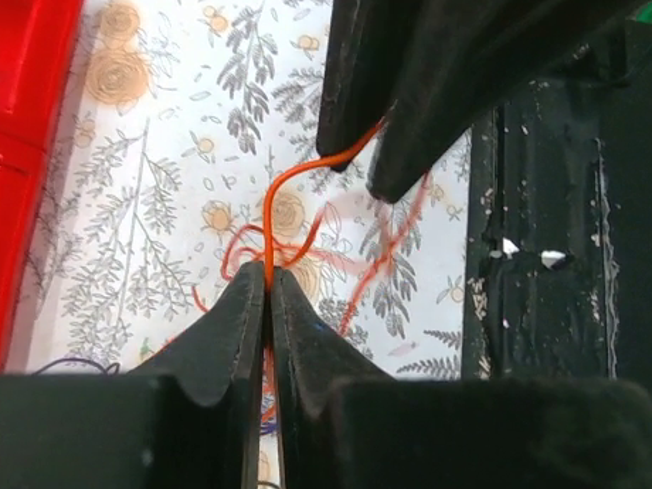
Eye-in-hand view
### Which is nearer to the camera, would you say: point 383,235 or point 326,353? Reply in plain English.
Point 326,353 is in front.

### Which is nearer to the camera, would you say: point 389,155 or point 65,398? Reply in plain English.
Point 65,398 is in front.

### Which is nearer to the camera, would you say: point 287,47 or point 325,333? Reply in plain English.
Point 325,333 is in front.

